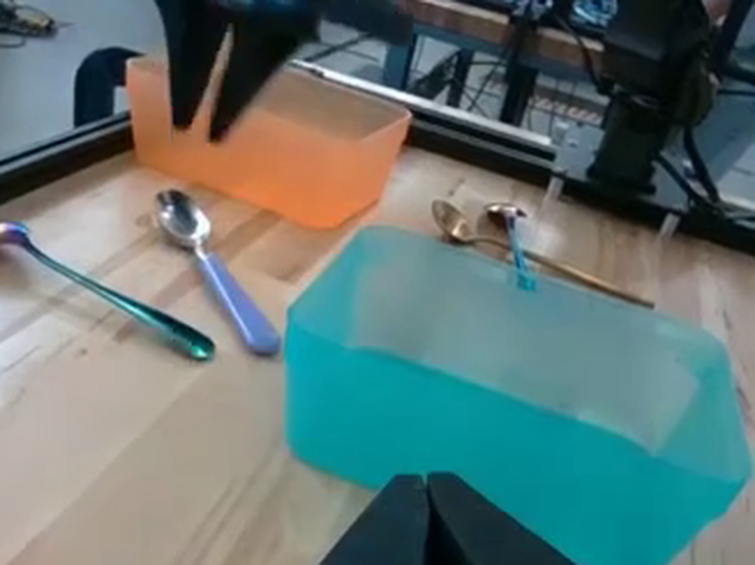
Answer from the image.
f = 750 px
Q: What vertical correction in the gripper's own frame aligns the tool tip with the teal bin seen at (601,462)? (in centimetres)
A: It's 6.5 centimetres down in the gripper's frame.
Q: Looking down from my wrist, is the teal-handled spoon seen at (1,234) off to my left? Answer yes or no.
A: Yes.
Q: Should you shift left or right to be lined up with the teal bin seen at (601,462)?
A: Right, no doubt.
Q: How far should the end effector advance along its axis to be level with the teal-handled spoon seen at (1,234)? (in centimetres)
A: 29.4 centimetres.
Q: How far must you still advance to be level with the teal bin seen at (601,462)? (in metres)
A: It's 0.147 metres.
